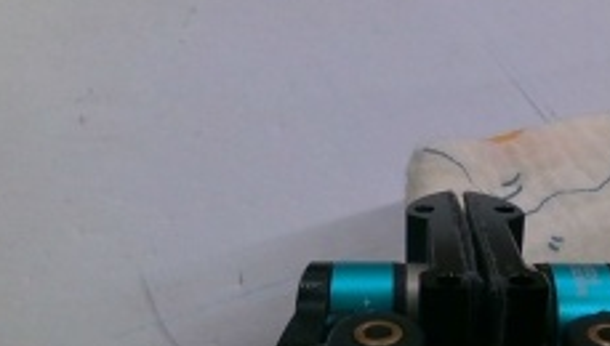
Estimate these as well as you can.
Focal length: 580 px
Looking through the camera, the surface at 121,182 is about 6.7 inches away.
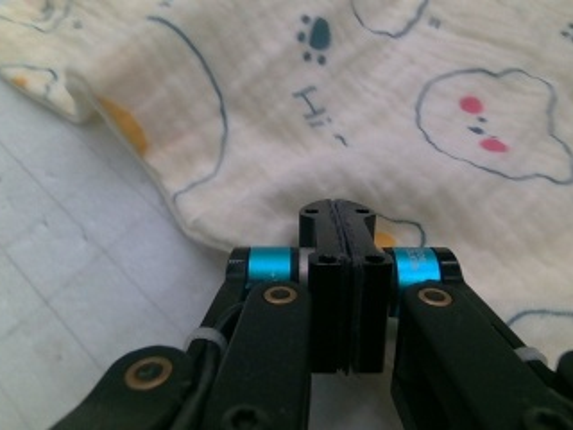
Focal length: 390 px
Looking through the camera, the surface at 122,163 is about 5.2 inches away.
